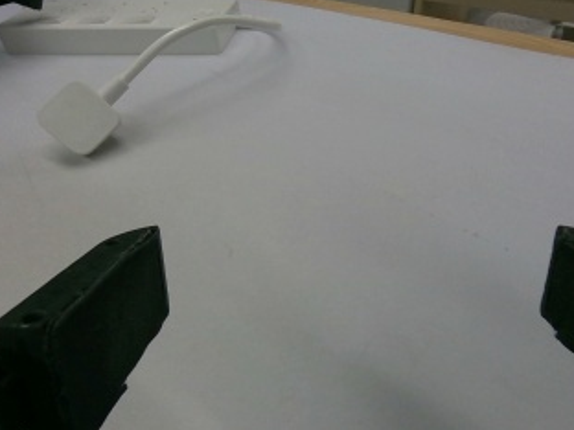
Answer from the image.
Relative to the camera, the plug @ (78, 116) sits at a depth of ten inches.
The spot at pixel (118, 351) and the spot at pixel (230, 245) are five inches apart.
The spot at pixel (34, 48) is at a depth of sixteen inches.
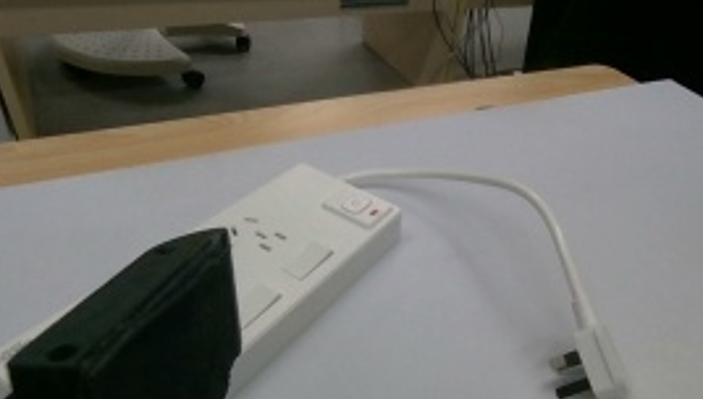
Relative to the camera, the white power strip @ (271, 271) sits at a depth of thirteen inches.
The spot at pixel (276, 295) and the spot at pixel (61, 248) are six inches apart.
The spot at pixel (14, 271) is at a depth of fourteen inches.
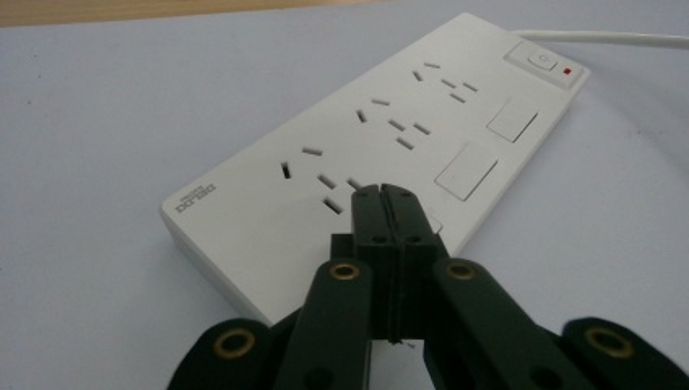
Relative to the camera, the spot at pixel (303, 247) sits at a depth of five inches.
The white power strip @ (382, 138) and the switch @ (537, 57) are five inches apart.
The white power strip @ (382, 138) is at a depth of six inches.
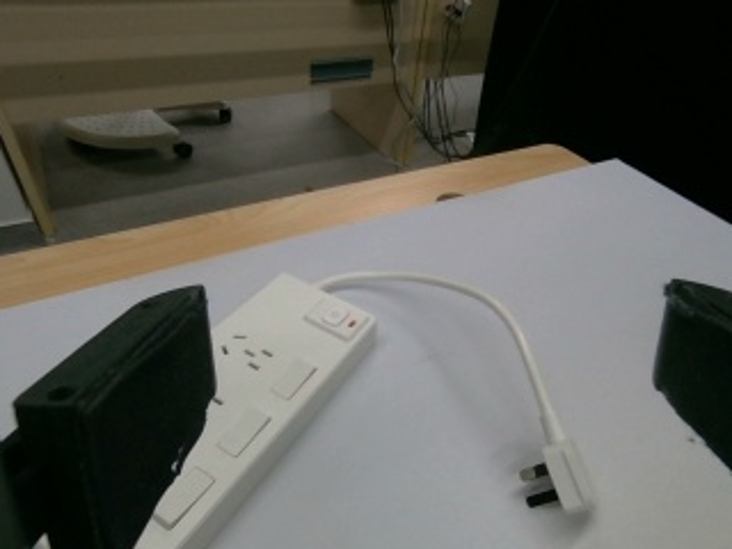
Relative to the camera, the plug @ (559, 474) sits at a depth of ten inches.
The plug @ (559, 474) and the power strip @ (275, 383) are seven inches apart.
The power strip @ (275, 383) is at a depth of twelve inches.
